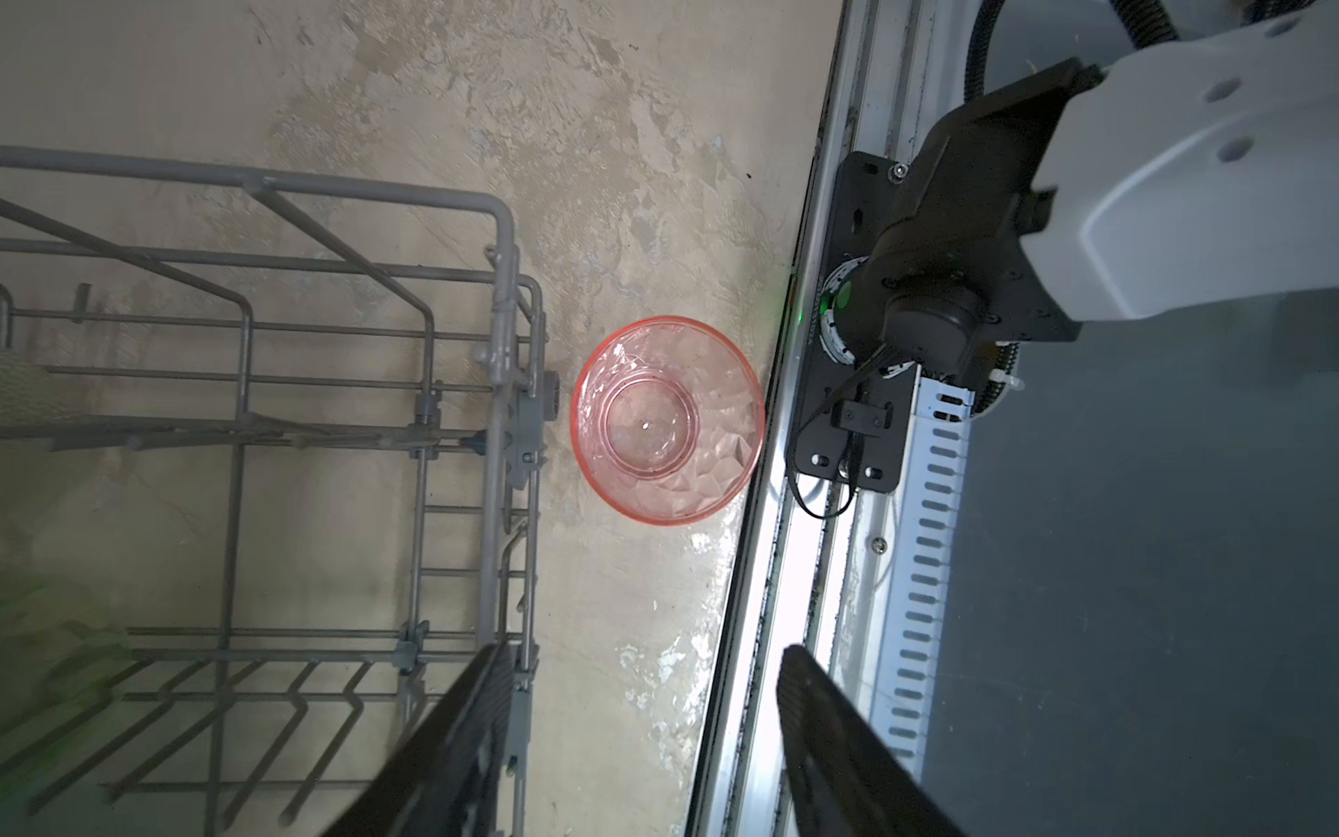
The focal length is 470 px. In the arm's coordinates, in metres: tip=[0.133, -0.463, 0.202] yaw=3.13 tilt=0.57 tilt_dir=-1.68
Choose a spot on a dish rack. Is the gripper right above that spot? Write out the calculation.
Dish rack: pixel (197, 667)
Going straight down, the gripper lands at: (617, 528)
Gap right in the picture ≈ -0.221 m
Gap up in the picture ≈ -0.063 m
Picture right, in the arm's axes = (cos(yaw), sin(yaw)) = (cos(3.13), sin(3.13)) = (-1.000, 0.012)
Picture up, in the arm's axes = (-sin(yaw), cos(yaw)) = (-0.012, -1.000)
Move = gap right × picture right + gap up × picture up = -0.221 × (-1.000, 0.012) + (-0.063) × (-0.012, -1.000) = (0.222, 0.060) m
Goal = tip + move = (0.133, -0.463) + (0.222, 0.060) = (0.355, -0.403) m
Length of the move = √(0.222² + 0.060²) = 0.230 m
Lined up (within 0.02 m)? 0.230 ≥ 0.02, so no
